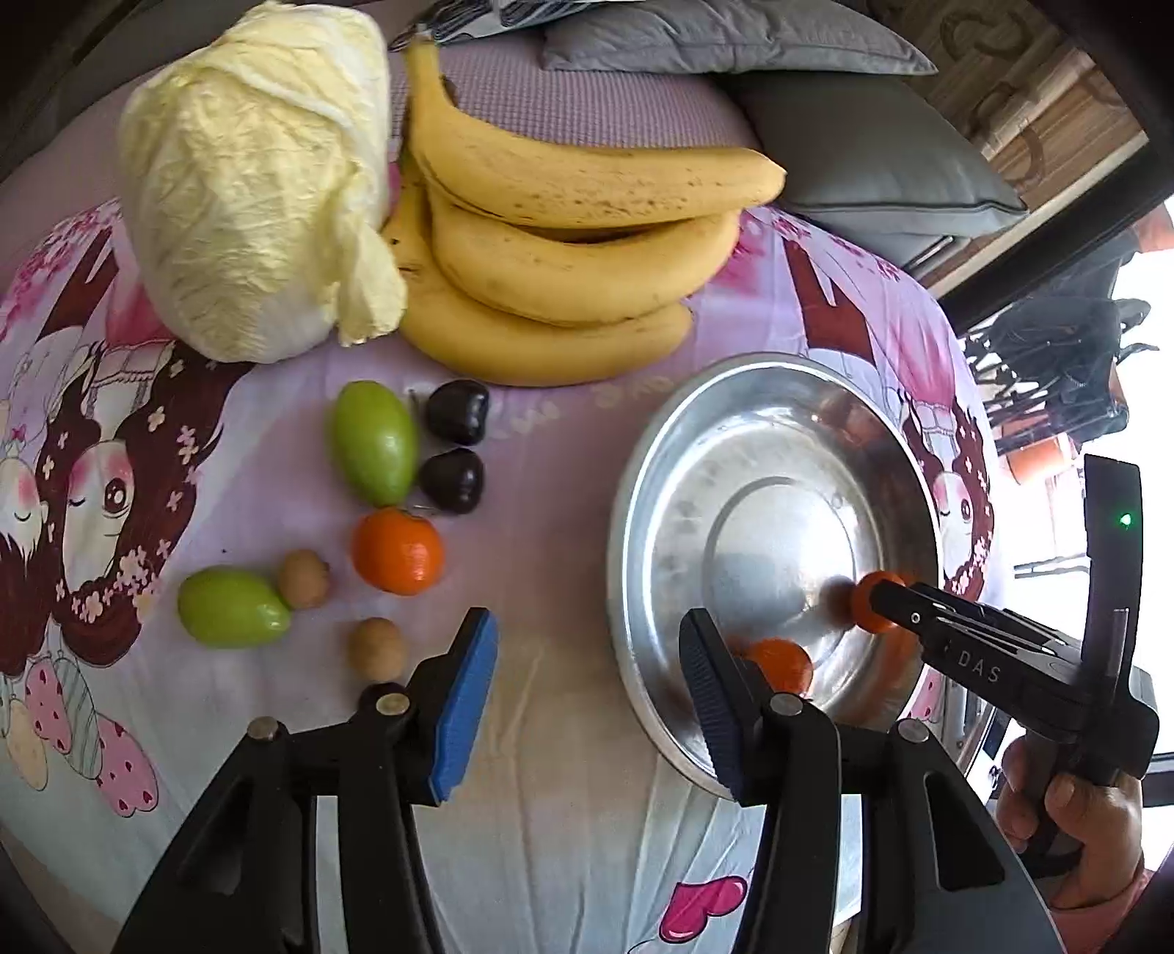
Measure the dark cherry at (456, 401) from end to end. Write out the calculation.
True size ≈ 2.6 cm
Edge pixels: (451, 442), (460, 379)
Apparent size = √((460 - 451)² + (442 - 379)²) = 64 px
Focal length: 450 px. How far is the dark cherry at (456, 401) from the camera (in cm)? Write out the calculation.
Distance = focal length · true size / apparent size = 450 · 2.6 / 64 = 18.3 cm
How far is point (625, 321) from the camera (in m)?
0.193
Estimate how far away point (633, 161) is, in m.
0.139
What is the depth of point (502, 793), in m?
0.152
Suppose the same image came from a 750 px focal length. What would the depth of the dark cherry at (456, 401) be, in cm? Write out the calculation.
Distance = focal length · true size / apparent size = 750 · 2.6 / 64 = 30.5 cm
